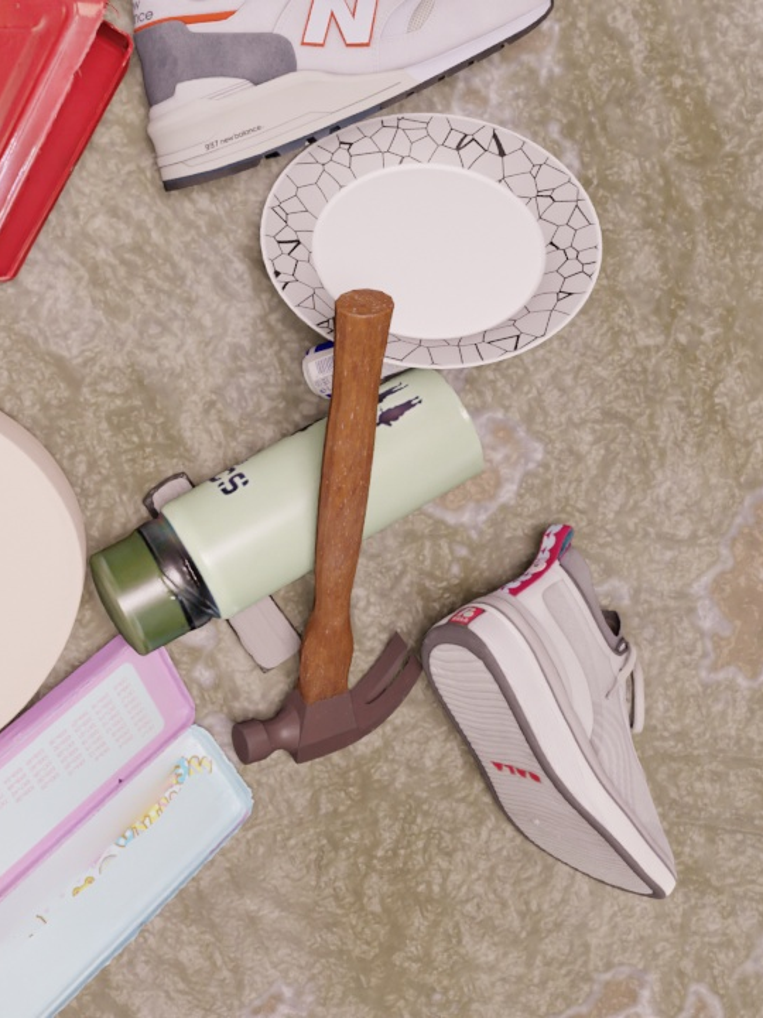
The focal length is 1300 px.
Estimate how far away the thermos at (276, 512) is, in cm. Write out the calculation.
Edge pixels: (108, 614), (467, 413)
Actual size across the line of sight: about 23.9 cm
Size in pixels = sqrt((467 - 108)^2 + (614 - 413)^2) = 411 px
Depth = focal length * actual size / size in pixels = 1300 * 23.9 / 411 = 75.6 cm
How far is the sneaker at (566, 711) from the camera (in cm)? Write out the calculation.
Edge pixels: (497, 588), (660, 898)
Actual size across the line of sight: about 22.2 cm
Size in pixels = sqrt((660 - 497)^2 + (898 - 588)^2) = 350 px
Depth = focal length * actual size / size in pixels = 1300 * 22.2 / 350 = 82.5 cm
